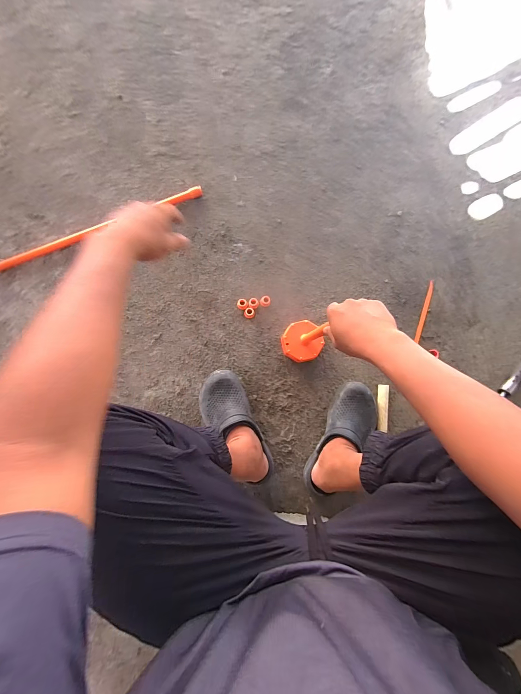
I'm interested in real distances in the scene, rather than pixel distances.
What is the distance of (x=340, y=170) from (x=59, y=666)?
0.985 meters

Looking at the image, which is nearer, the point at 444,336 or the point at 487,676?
the point at 487,676

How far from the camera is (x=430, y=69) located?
829mm

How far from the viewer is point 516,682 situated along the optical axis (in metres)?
0.345

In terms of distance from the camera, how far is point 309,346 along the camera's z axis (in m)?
0.722

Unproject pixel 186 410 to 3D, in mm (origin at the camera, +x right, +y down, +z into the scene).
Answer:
(-191, 165, 746)

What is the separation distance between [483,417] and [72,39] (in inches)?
52.31

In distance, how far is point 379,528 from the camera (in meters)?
0.388

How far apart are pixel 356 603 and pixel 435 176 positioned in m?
0.972

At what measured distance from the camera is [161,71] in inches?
32.65

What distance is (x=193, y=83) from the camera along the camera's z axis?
2.691ft

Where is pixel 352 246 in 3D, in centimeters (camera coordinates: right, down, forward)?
(25.3, -27.4, 79.1)

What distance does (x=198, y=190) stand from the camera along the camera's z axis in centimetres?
77.5

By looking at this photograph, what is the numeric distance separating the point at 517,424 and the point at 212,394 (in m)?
0.560

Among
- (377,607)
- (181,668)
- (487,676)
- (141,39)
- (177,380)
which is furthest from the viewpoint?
(141,39)

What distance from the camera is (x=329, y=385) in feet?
2.503

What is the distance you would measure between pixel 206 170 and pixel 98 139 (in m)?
0.312

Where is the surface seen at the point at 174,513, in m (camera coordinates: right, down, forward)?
(-0.099, 0.190, 0.331)

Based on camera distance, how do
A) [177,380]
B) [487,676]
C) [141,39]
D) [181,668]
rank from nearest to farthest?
[181,668] → [487,676] → [177,380] → [141,39]

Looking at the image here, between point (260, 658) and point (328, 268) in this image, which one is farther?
point (328, 268)

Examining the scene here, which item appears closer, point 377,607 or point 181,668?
point 181,668

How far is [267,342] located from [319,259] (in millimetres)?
270

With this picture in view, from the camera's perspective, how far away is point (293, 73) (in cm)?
83.9
